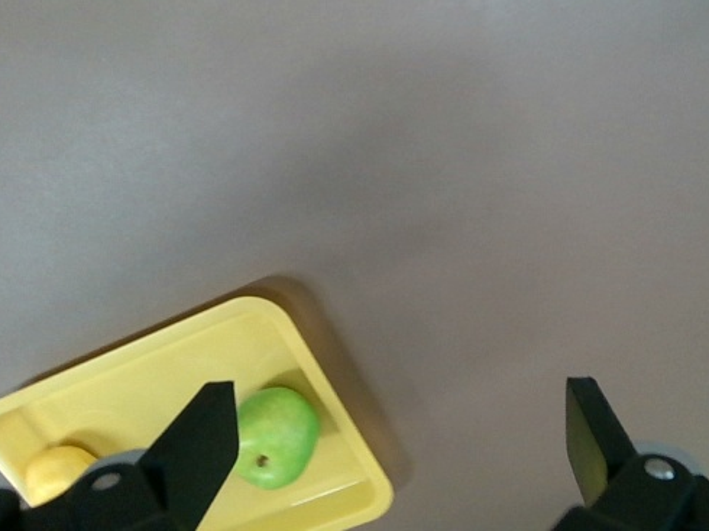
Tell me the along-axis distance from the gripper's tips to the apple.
28.6 cm

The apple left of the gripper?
Yes

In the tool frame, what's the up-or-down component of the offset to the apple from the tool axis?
18.8 cm down

